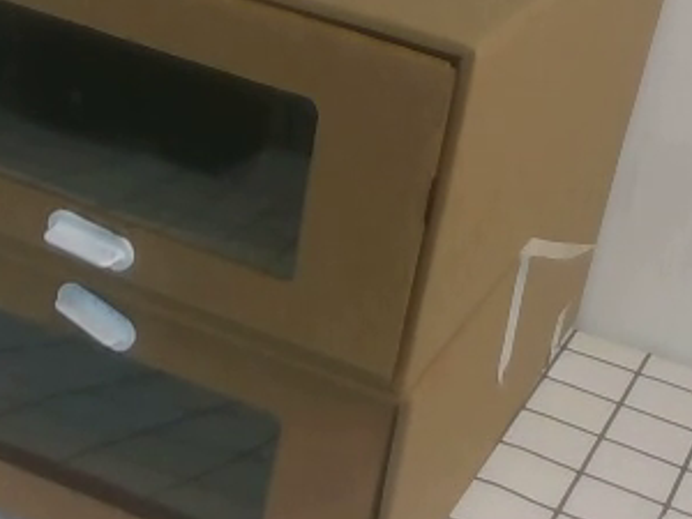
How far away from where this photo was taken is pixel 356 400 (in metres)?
0.537

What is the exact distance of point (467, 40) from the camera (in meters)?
0.472

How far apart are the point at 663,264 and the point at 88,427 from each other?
1.286 ft

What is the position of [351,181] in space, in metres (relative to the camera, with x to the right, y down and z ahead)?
(0.002, -0.028, 0.500)

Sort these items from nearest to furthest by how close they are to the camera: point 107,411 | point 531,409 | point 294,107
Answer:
point 294,107, point 107,411, point 531,409

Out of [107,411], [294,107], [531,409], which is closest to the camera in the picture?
[294,107]

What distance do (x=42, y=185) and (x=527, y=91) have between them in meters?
0.196

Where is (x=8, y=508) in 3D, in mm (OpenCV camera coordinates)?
(-158, 116, 648)

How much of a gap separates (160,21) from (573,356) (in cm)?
42.5

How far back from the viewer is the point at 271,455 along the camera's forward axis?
1.876 ft

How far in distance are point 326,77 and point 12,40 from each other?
13.4 centimetres

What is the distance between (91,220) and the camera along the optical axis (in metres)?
0.555

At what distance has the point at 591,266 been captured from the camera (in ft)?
2.843

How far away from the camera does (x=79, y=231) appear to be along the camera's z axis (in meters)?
0.556

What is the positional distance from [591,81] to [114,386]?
266 millimetres

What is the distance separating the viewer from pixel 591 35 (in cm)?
63.0

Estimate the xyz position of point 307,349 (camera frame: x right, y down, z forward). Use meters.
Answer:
(-0.015, 0.035, 0.535)

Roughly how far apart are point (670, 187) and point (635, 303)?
0.080 meters

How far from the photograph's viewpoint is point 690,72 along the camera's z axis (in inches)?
31.27

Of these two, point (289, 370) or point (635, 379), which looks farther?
point (635, 379)

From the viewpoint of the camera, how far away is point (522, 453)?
75.4cm

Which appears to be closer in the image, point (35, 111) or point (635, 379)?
point (35, 111)

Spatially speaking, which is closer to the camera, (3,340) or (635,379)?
(3,340)
